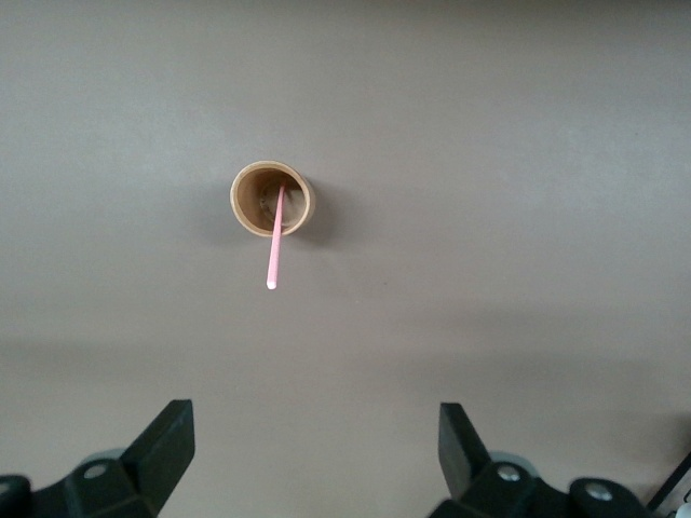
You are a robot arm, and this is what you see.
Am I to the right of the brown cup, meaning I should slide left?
yep

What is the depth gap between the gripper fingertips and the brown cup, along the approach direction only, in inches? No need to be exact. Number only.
13

